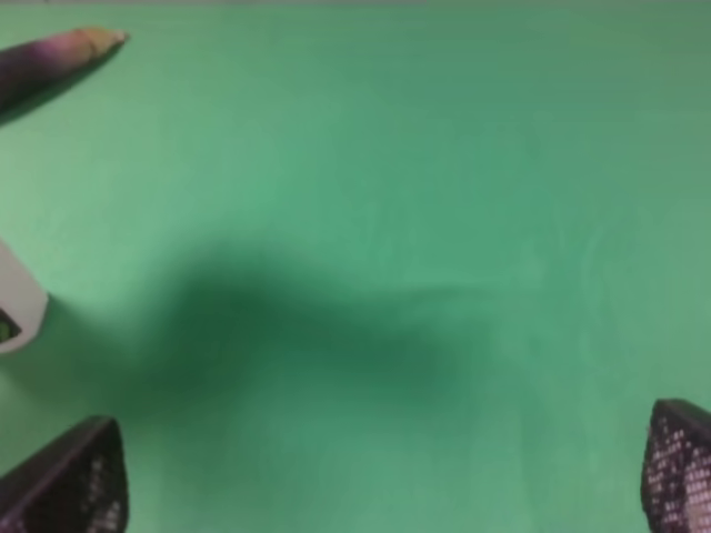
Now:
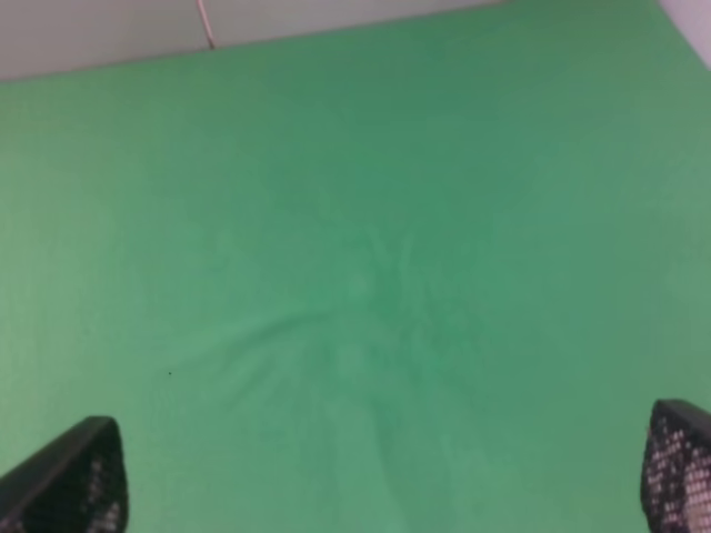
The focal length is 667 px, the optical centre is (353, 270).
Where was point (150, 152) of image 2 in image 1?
[352, 88]
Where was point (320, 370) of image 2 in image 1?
[476, 338]
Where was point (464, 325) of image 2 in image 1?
[642, 331]
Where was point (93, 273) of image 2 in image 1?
[279, 194]
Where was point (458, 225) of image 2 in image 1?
[658, 224]
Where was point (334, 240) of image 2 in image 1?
[518, 211]
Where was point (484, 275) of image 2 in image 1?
[677, 284]
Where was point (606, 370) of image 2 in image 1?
out of view
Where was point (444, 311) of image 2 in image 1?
[623, 311]
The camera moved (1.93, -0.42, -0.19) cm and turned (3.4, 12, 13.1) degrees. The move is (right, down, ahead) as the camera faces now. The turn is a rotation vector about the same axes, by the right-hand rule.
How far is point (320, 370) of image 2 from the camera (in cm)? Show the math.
In image 1: (476, 338)
Lens distortion: small
Corrected for the turn = (476, 338) rotated by (-3.4, -12, -13.1) degrees = (353, 363)
Disparity in x = 353 - 320 = 33 px
Pixels from centre = 353 - 353 = 0 px
Depth = (focal length · move right - pixels from centre · move ahead) / disparity = (667 · 1.93 - 0 · (-0.19)) / 33 = (1287.31 - 0) / 33 = 1287.31 / 33 = 39.0 cm
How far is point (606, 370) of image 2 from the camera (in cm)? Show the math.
In image 1: out of view, so can't triangulate
Depth ≈ 37.2 cm
